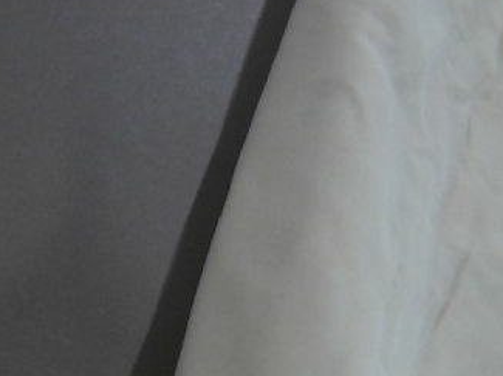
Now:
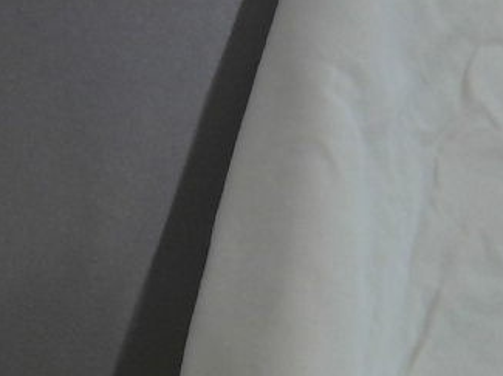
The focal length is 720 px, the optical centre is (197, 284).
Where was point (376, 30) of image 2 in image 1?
out of view
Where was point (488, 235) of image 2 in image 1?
out of view
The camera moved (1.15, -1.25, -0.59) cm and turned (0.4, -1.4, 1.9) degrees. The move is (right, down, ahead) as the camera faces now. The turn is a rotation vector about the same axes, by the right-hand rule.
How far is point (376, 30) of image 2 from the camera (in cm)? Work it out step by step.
Same point in image 1: out of view, so can't triangulate
Depth by eye ≈ 19.3 cm
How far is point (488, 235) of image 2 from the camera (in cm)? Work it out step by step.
Same point in image 1: out of view, so can't triangulate
Depth by eye ≈ 21.5 cm
